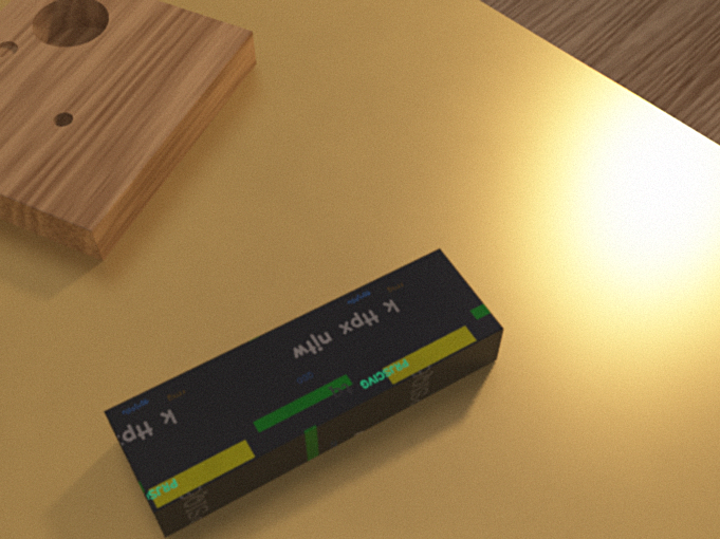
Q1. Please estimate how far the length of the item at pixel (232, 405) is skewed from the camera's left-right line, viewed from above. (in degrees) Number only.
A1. 30

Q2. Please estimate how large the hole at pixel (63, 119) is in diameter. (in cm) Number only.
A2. 1.0

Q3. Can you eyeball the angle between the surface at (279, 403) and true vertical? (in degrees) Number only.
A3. 90

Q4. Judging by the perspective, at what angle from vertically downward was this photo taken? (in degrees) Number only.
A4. 36

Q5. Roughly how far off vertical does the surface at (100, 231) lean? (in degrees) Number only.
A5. 0

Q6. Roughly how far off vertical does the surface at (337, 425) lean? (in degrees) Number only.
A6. 0

